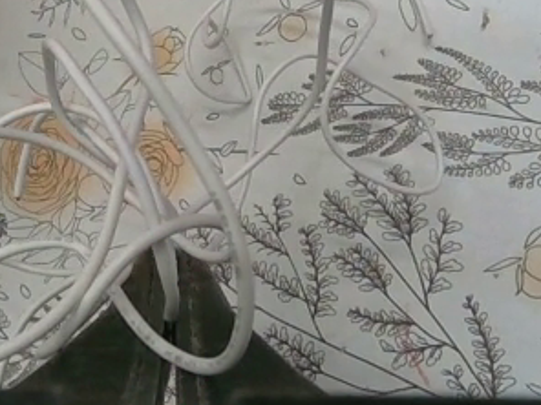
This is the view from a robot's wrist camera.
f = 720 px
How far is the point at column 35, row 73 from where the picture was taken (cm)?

25.5 centimeters

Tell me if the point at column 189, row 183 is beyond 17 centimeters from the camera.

yes

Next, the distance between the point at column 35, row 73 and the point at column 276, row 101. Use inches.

3.7 inches

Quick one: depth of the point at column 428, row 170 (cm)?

20.5 centimeters

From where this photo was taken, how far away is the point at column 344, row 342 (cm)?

20.4 centimeters

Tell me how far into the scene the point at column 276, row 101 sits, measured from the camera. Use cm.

22.3 centimeters

